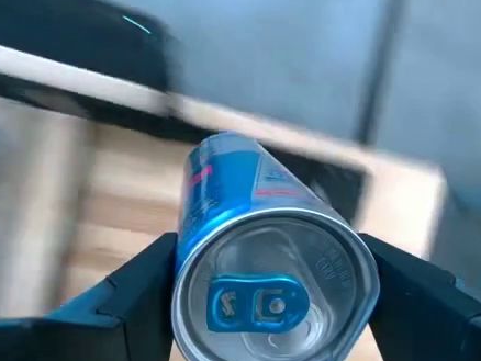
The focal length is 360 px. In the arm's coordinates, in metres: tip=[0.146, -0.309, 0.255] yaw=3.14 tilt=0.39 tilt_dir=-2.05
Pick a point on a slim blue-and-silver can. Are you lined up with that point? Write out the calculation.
Slim blue-and-silver can: pixel (276, 292)
Spot straight below the gripper: (277, 248)
Gap right in the image: about -0.009 m
Gap up in the image: about -0.005 m
Image right, in the arm's axes = (cos(yaw), sin(yaw)) = (cos(3.14), sin(3.14)) = (-1.000, 0.002)
Image up, in the arm's axes = (-sin(yaw), cos(yaw)) = (-0.002, -1.000)
Move = gap right * image right + gap up * image up = -0.009 * (-1.000, 0.002) + (-0.005) * (-0.002, -1.000) = (0.009, 0.005) m
New position = tip + move = (0.146, -0.309) + (0.009, 0.005) = (0.155, -0.304) m
Length of the move = sqrt(0.009^2 + 0.005^2) = 0.010 m
Lined up (within 0.02 m)? 0.010 < 0.02, so yes
